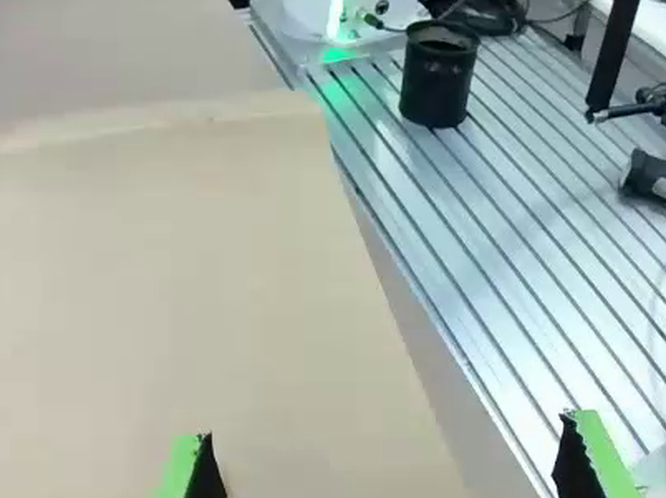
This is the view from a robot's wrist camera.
(1) Please report the distance between the lens and the black cup at (438, 73). Answer in centimetres.
Solution: Roughly 62.6 cm.
(2) how much farther is the surface at (408, 119) compared to the surface at (242, 430)
Answer in centimetres.
Solution: Roughly 46.3 cm.
(3) The surface at (234, 296) or the surface at (665, 445), which one's closer?
Solution: The surface at (234, 296).
